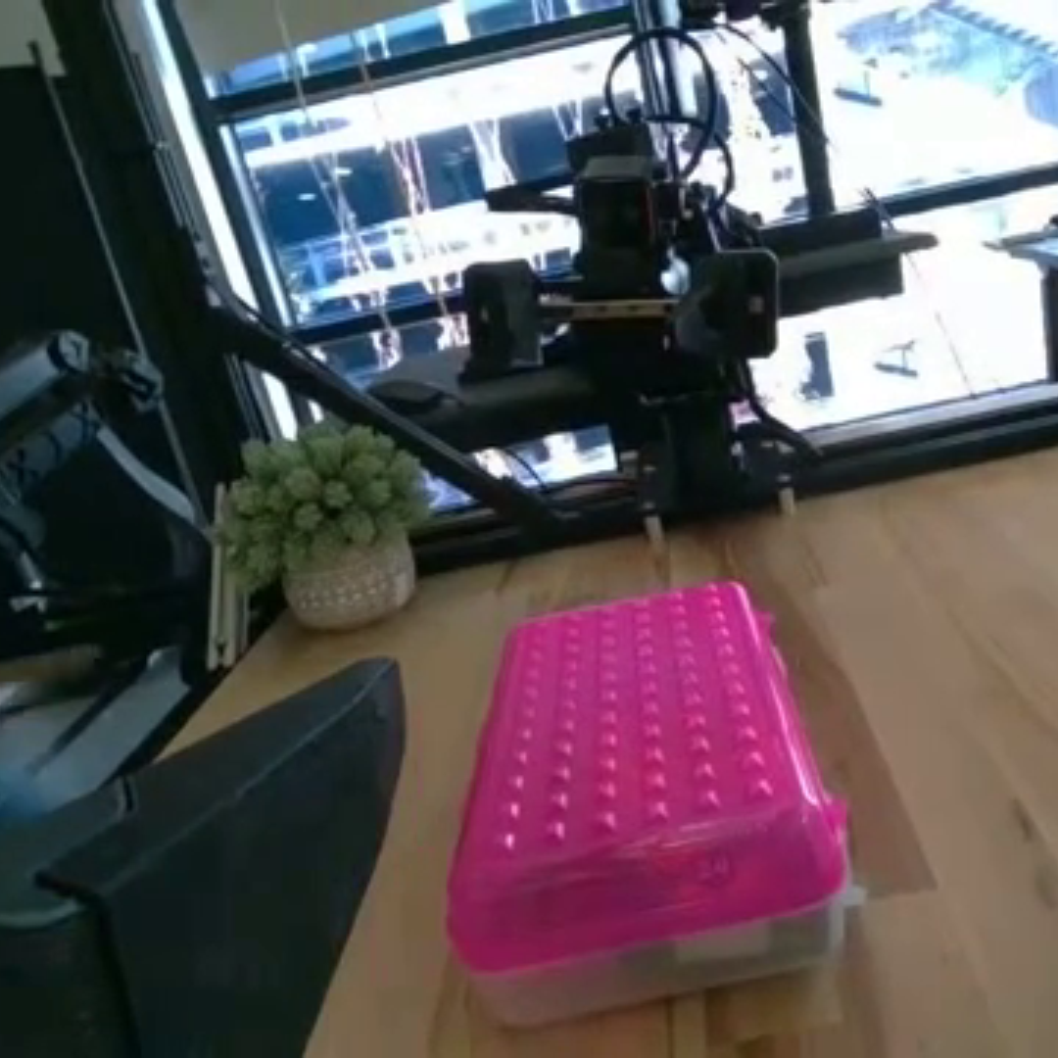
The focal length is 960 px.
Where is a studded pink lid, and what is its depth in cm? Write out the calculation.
Location: (648, 809)
Edges: (466, 805), (804, 739)
Size in the image = sqrt((804 - 466)^2 + (805 - 739)^2) = 344 px
Actual size ≈ 11.6 cm
Distance from the camera = focal length * actual size / size in the image = 960 * 11.6 / 344 = 32.4 cm
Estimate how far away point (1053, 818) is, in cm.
36.1
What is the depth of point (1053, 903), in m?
0.322
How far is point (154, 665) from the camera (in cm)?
72.6
